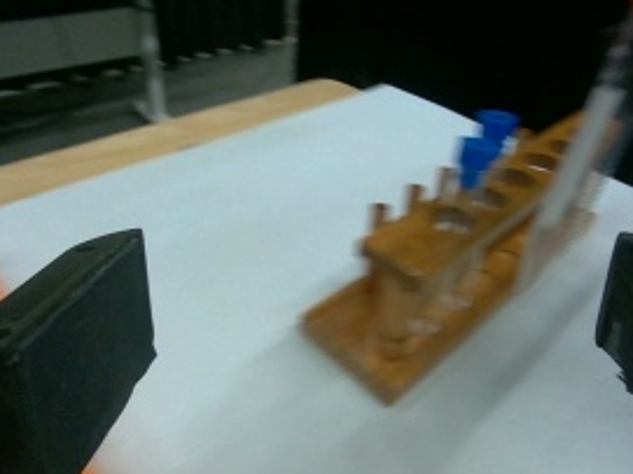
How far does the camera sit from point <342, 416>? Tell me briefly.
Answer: That's 24.6 cm.
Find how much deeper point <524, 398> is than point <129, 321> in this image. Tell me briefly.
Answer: Point <524, 398> is farther by 17.2 cm.
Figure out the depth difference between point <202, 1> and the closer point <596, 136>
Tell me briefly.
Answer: It's 205.1 cm deeper.
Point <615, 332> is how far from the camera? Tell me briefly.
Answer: Roughly 8.4 cm from the viewpoint.
